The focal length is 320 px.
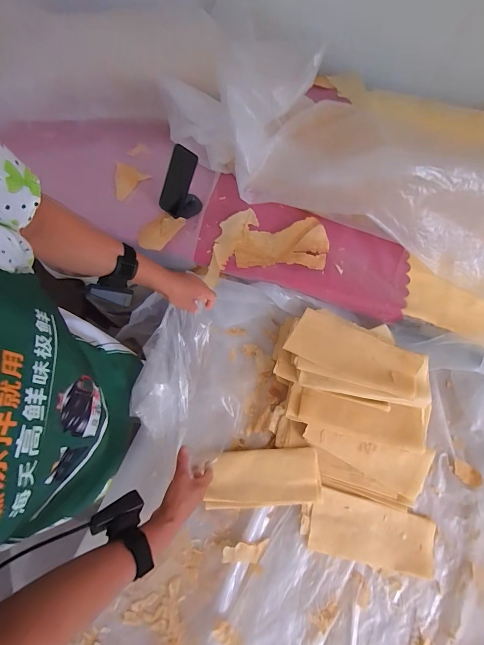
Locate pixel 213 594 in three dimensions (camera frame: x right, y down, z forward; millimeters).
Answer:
(-58, 551, 655)

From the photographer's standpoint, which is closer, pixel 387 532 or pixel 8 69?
pixel 387 532

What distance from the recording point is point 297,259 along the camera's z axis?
0.800 m

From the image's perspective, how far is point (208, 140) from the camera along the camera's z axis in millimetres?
847

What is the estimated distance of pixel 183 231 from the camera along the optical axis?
86.0 centimetres

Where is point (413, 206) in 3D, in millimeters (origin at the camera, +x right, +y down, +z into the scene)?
(385, -259, 724)

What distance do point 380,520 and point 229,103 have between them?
101.7 cm

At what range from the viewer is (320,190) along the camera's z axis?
0.804m

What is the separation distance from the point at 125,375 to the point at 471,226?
2.854 ft

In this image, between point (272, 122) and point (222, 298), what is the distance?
0.446 m

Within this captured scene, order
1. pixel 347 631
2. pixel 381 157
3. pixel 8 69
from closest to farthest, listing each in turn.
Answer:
pixel 347 631 < pixel 381 157 < pixel 8 69

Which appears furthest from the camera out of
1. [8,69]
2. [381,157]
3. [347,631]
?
[8,69]

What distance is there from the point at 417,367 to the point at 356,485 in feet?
0.948

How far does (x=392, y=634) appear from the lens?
630mm

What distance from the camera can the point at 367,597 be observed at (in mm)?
646

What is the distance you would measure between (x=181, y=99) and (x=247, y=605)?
1.124m

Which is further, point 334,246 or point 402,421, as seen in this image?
point 334,246

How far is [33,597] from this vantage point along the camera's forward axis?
335 millimetres

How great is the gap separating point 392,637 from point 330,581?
0.149 metres

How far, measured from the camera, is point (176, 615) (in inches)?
25.44

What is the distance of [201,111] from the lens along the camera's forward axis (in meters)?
0.781

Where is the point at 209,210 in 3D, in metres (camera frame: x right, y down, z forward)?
(-0.092, -0.312, 0.900)

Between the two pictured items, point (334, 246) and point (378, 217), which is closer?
point (378, 217)
